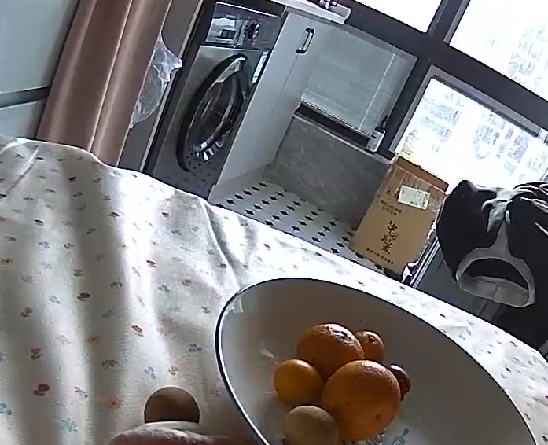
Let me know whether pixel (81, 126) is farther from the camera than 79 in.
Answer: No.
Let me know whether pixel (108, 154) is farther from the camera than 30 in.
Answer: Yes.
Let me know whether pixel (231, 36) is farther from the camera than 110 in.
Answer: No.
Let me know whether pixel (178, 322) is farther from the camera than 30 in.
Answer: No.
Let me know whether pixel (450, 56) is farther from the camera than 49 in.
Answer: Yes.
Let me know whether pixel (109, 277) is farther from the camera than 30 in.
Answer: No.
